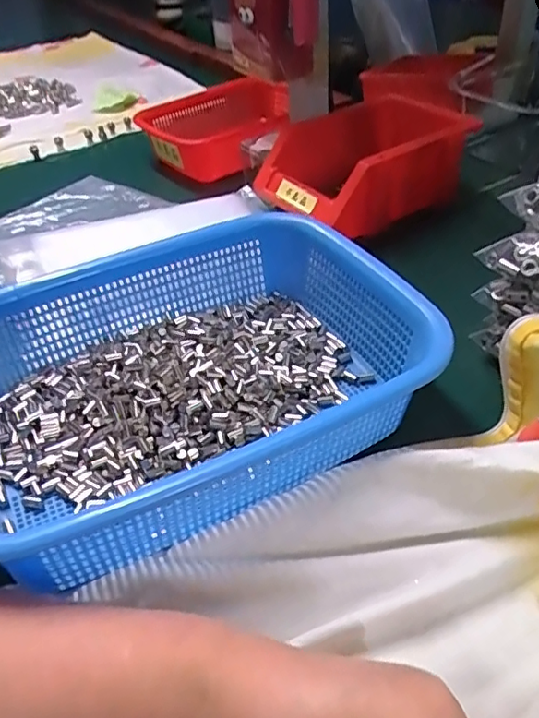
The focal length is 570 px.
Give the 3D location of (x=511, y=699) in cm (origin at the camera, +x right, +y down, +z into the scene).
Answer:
(10.5, 14.7, 24.6)

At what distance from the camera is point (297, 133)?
545 mm

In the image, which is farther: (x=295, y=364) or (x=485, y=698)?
(x=295, y=364)

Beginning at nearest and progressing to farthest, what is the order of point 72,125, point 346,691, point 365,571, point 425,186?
point 346,691 → point 365,571 → point 425,186 → point 72,125

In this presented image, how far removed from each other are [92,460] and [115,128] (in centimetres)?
59.4

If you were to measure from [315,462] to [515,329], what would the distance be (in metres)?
0.13

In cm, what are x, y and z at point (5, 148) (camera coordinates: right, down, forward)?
(-35.9, -28.7, 77.3)

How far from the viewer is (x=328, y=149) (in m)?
0.57

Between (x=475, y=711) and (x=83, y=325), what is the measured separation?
0.33 metres

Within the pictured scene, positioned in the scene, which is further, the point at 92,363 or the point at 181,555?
the point at 92,363

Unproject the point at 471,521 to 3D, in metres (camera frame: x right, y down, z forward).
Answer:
(0.105, 0.085, 0.296)

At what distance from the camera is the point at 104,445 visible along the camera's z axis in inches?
13.64

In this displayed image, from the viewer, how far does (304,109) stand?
0.58m

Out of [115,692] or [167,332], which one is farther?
[167,332]

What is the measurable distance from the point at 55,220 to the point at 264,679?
55.2 cm

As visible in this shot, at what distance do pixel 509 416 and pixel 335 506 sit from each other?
129mm

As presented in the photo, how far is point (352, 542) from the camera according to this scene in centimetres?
29.1

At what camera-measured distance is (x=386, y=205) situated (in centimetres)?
51.7

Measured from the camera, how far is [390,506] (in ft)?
0.95

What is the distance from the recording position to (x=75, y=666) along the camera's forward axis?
209 millimetres

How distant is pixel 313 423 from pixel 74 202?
1.584ft

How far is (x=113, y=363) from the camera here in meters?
0.39

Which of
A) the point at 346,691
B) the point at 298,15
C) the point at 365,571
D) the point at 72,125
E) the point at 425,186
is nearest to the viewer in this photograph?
the point at 346,691
